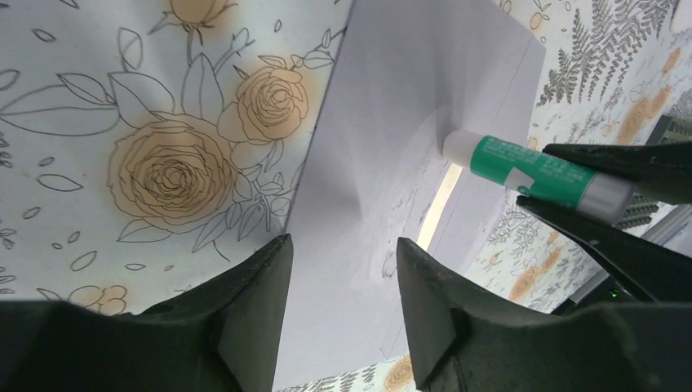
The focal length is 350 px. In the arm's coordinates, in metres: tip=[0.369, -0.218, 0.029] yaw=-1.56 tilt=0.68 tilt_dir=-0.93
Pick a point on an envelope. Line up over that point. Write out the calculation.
Envelope: at (436, 73)
Spot straight below the gripper: (323, 226)
Error right in the image ≈ 0.060 m
Error up in the image ≈ 0.062 m
Image right, in the arm's axes = (cos(yaw), sin(yaw)) = (cos(-1.56), sin(-1.56)) = (0.011, -1.000)
Image up, in the arm's axes = (-sin(yaw), cos(yaw)) = (1.000, 0.011)
Move = error right · image right + error up · image up = 0.060 · (0.011, -1.000) + 0.062 · (1.000, 0.011) = (0.063, -0.059) m
Goal = tip + move = (0.369, -0.218) + (0.063, -0.059) = (0.432, -0.277) m
Length of the move = √(0.063² + (-0.059)²) = 0.086 m
Lined up before the move (within 0.02 m)? 0.086 ≥ 0.02, so no
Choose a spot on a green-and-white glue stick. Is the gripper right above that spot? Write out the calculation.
Green-and-white glue stick: at (551, 180)
Spot straight below the gripper: (323, 226)
Error right in the image ≈ 0.071 m
Error up in the image ≈ 0.029 m
Image right, in the arm's axes = (cos(yaw), sin(yaw)) = (cos(-1.56), sin(-1.56)) = (0.011, -1.000)
Image up, in the arm's axes = (-sin(yaw), cos(yaw)) = (1.000, 0.011)
Move = error right · image right + error up · image up = 0.071 · (0.011, -1.000) + 0.029 · (1.000, 0.011) = (0.030, -0.071) m
Goal = tip + move = (0.369, -0.218) + (0.030, -0.071) = (0.399, -0.289) m
Length of the move = √(0.030² + (-0.071)²) = 0.077 m
Lined up (within 0.02 m)? 0.077 ≥ 0.02, so no
